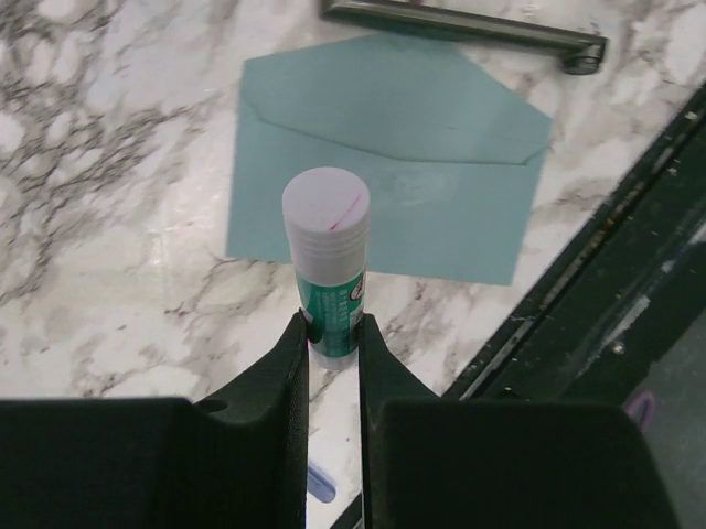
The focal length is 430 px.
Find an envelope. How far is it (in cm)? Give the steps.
Location: (445, 143)
Endpoints: (237, 138), (539, 169)
Size in the image = √((539 − 237)² + (169 − 138)²) = 304 px
Real size ≈ 21.8 cm
Distance from the camera = focal length × real size / size in the image = 430 × 21.8 / 304 = 30.8 cm
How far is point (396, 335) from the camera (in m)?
0.341
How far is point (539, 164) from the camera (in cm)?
32.1
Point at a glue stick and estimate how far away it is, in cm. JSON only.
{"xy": [324, 198], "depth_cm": 9.6}
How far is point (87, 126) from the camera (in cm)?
26.6
